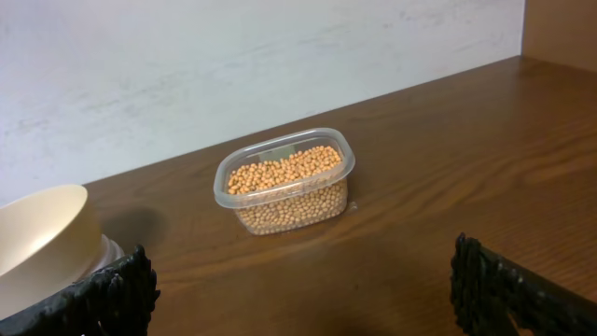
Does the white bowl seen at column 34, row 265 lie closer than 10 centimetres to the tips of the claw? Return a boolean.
false

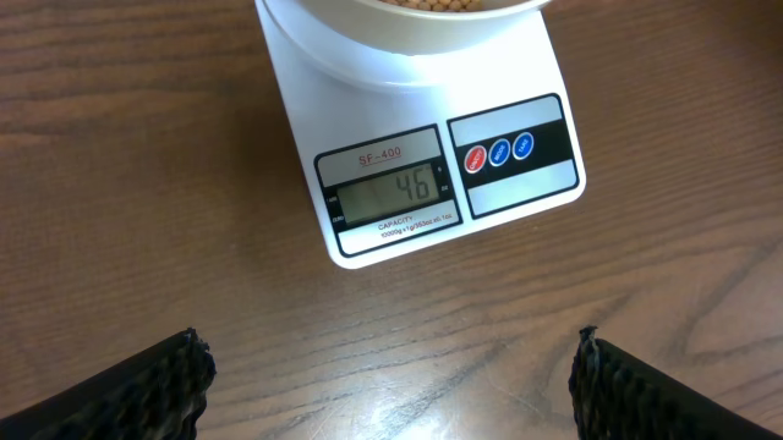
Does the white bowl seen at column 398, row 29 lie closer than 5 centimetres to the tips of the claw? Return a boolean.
false

